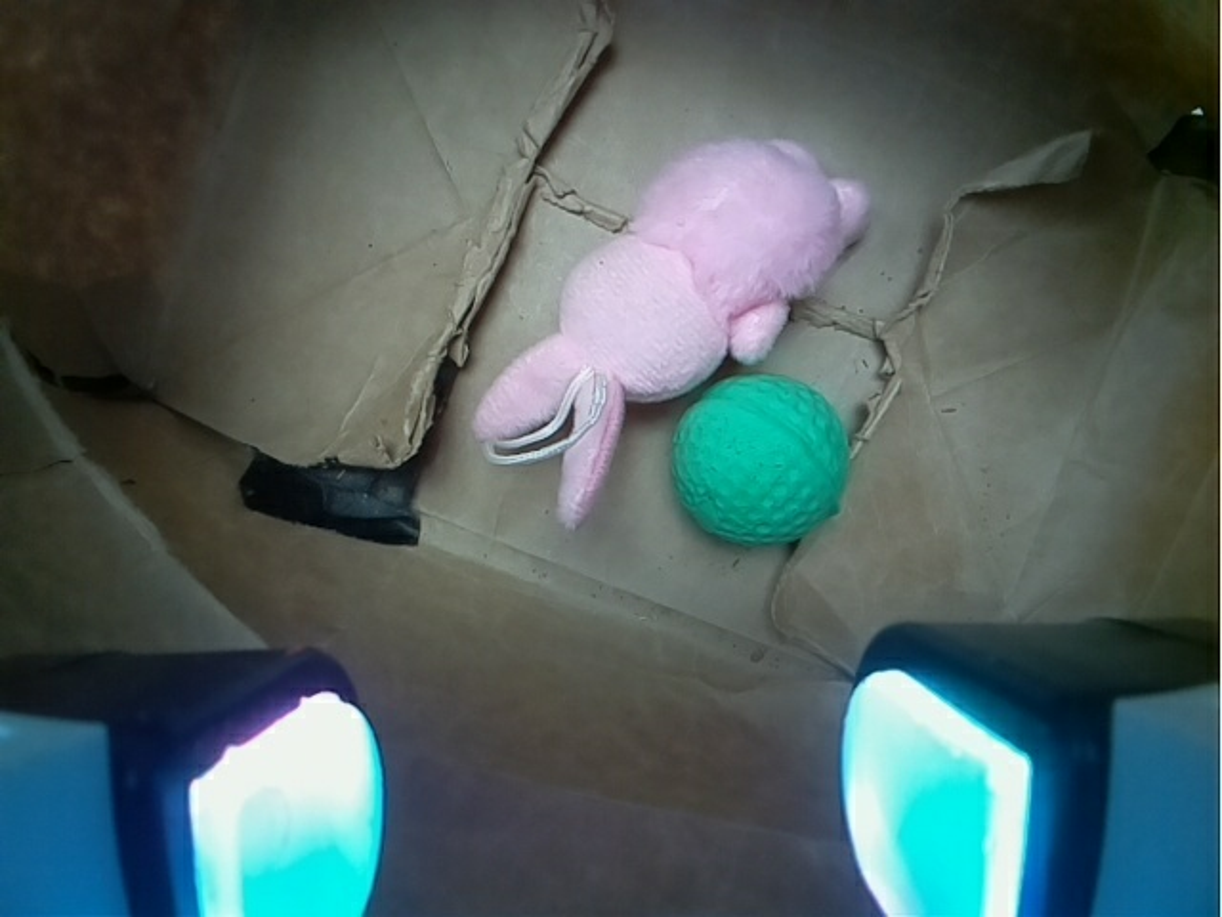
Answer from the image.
Question: Reading the image from its top edge downward, does the pink plush bunny come after the green ball?
Answer: No.

Question: After rotating the image 180 degrees, would the green ball be shown lower than the pink plush bunny?
Answer: No.

